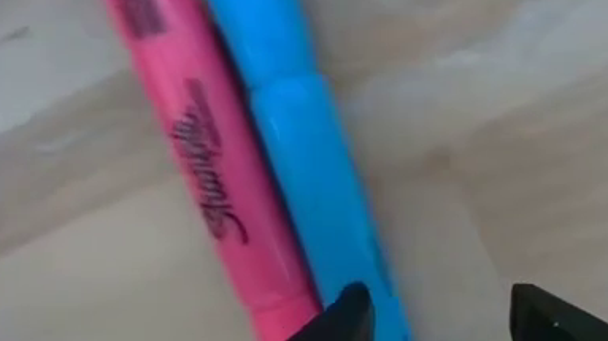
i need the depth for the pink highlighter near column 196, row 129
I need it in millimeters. I'd say 112 mm.
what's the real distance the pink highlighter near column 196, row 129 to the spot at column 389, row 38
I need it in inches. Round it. About 2 in apart.
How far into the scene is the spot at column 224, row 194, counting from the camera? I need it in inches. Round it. 4 in, roughly.
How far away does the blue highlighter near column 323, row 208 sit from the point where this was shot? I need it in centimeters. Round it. It's about 11 cm away.
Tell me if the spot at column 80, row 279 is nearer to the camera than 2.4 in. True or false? false
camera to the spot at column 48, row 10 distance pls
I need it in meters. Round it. The depth is 0.13 m.
